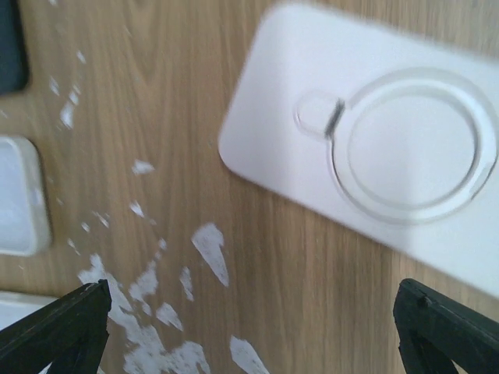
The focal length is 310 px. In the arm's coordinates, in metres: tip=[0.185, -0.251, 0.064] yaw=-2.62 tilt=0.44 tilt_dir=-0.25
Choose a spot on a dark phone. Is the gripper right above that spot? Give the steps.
Dark phone: at (14, 73)
Where the gripper would land: (288, 244)
Gap right in the picture ≈ -0.162 m
Gap up in the picture ≈ 0.092 m
Picture right, in the arm's axes = (cos(yaw), sin(yaw)) = (cos(-2.62), sin(-2.62)) = (-0.867, -0.498)
Picture up, in the arm's axes = (-sin(yaw), cos(yaw)) = (0.498, -0.867)
Move = gap right * picture right + gap up * picture up = -0.162 * (-0.867, -0.498) + 0.092 * (0.498, -0.867) = (0.186, 0.001) m
Goal = tip + move = (0.185, -0.251) + (0.186, 0.001) = (0.371, -0.250) m
Length of the move = sqrt(0.186^2 + 0.001^2) = 0.186 m
Lined up (within 0.02 m)? 0.186 >= 0.02, so no
